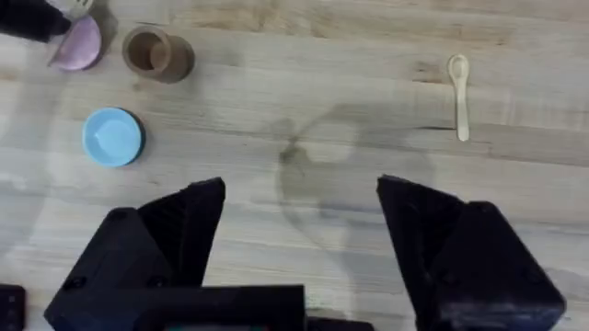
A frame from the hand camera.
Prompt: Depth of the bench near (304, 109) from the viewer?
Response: Somewhere near 0.446 m.

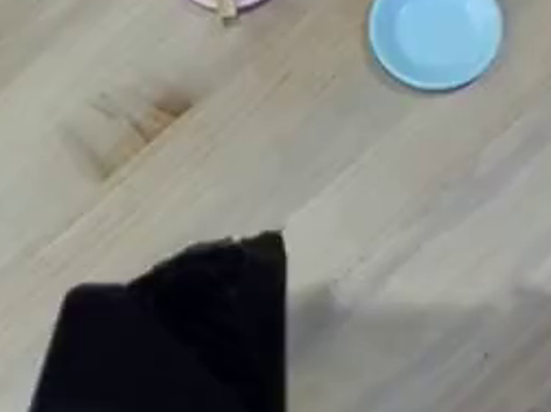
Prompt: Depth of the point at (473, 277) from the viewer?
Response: Somewhere near 0.456 m.

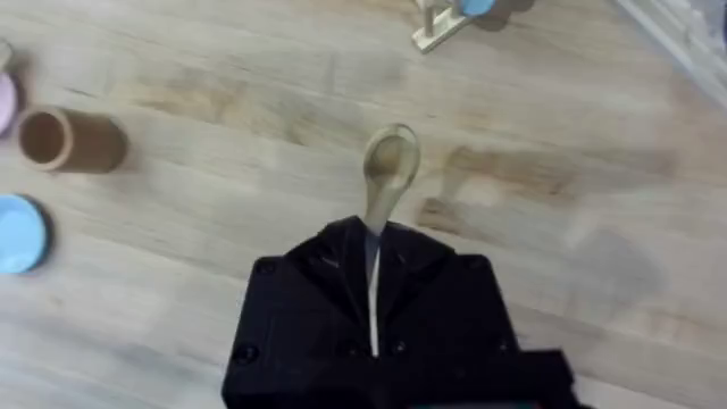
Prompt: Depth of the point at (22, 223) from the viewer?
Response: Somewhere near 0.417 m.

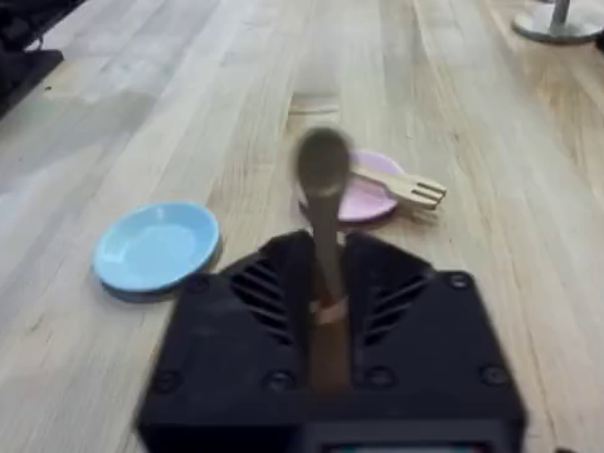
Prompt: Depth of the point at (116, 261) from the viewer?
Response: Somewhere near 0.296 m.

